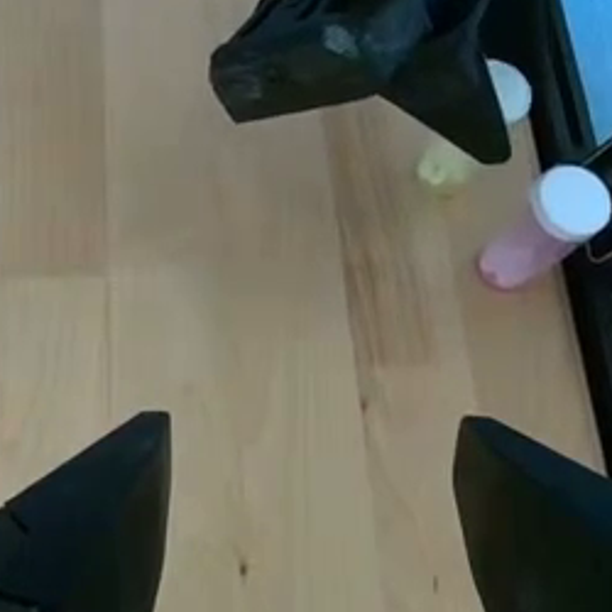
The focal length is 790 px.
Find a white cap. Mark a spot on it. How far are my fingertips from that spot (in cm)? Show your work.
Where the fingertips would meet: pixel (318, 457), depth: about 11.0 cm
White cap: pixel (571, 201), depth: about 27.4 cm
Forward = object depth - fingertip depth = 27.4 - 11.0 = 16.4 cm
Right of the fingertips: about 10.3 cm
Down from the fingertips: about -5.9 cm
Distance = sqrt(forward^2 + right^2 + down^2) = sqrt(16.4^2 + 10.3^2 + (-5.9)^2) = 20.2 cm
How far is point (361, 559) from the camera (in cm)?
28.6
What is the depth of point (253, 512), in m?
0.287
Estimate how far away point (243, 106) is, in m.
0.220
